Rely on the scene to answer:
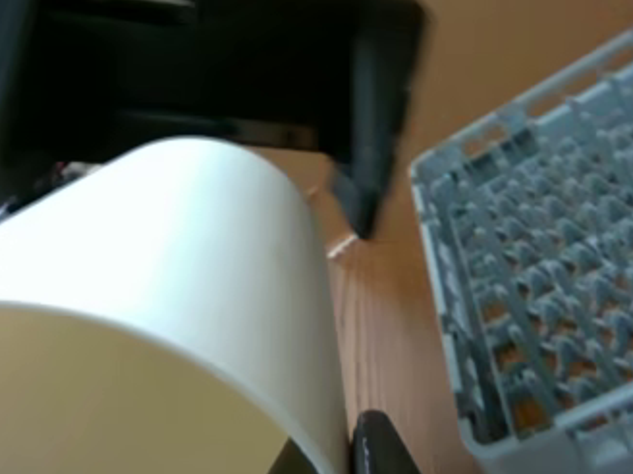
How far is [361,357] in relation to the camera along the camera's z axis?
77.9cm

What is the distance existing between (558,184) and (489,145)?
121 mm

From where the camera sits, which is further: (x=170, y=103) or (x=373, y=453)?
(x=170, y=103)

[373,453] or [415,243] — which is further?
[415,243]

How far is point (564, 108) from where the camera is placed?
2.559 ft

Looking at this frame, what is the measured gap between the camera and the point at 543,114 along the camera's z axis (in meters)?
0.790

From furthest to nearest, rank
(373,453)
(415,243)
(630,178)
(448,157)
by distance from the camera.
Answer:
(415,243)
(448,157)
(630,178)
(373,453)

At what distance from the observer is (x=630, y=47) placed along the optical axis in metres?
0.746

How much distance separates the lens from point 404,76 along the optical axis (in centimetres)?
16.1

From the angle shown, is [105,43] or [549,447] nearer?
[105,43]

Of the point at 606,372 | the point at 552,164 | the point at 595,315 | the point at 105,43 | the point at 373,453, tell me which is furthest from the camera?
the point at 552,164

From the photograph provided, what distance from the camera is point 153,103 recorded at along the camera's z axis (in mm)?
201

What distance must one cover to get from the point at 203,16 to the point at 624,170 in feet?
2.008

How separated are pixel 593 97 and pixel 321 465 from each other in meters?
0.804

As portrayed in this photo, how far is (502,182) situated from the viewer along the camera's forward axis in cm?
79.1

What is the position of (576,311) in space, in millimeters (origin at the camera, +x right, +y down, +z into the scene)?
(248, 71, 589)

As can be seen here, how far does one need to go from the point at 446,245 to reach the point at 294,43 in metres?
0.550

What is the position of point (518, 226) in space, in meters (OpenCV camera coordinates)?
(0.235, -0.013, 0.720)

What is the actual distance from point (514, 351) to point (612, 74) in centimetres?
39.6

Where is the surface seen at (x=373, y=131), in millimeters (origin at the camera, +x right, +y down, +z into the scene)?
(14, -25, 150)

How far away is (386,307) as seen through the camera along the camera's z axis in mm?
826

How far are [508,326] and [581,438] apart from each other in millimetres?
214

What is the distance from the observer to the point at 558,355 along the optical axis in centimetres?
56.5
